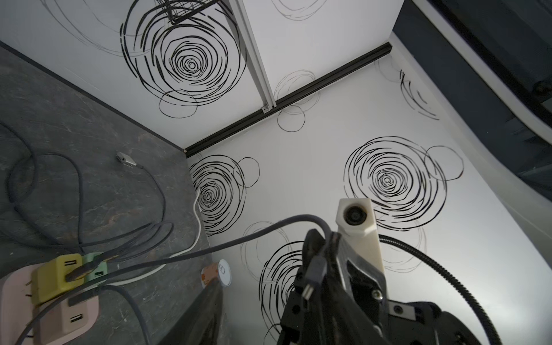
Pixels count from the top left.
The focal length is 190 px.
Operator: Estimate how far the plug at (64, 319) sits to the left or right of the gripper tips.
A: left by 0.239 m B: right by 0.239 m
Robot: A
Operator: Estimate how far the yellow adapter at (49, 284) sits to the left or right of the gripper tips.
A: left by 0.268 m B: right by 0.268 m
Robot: A
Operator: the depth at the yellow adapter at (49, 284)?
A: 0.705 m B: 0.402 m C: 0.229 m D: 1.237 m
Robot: C
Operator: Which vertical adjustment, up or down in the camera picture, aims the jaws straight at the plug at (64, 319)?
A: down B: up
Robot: A
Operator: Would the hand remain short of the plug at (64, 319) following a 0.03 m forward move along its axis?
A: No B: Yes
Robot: B
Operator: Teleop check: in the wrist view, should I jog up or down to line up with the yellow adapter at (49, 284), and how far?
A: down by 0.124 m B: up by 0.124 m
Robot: A
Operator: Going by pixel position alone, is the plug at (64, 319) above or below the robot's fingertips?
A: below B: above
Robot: A
